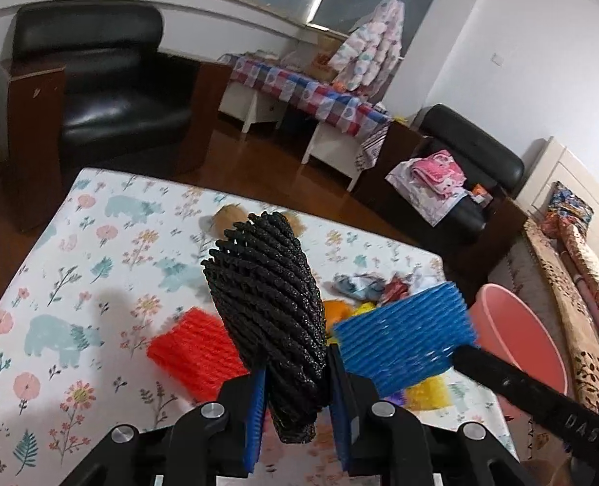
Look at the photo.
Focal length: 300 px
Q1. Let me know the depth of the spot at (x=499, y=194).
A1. 1.45 m

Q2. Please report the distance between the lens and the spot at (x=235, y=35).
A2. 1.77 m

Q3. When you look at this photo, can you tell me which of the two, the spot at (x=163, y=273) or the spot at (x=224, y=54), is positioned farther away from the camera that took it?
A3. the spot at (x=224, y=54)

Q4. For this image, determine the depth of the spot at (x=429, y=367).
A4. 0.15 m

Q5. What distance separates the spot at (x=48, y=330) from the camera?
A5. 0.16 m

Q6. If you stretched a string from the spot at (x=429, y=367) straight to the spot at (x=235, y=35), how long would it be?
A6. 2.34 m

